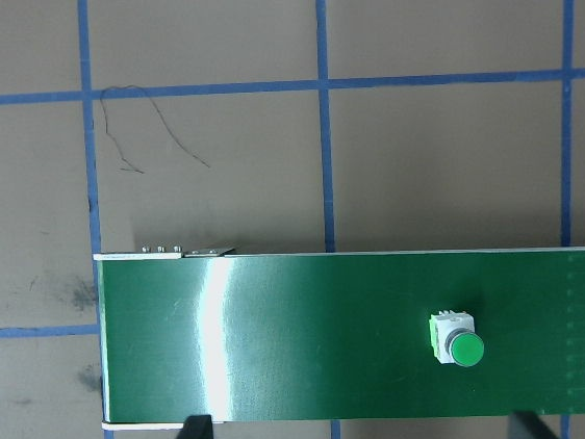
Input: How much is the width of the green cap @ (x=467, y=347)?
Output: approximately 2.5 centimeters
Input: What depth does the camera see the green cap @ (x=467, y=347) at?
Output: approximately 38.1 centimeters
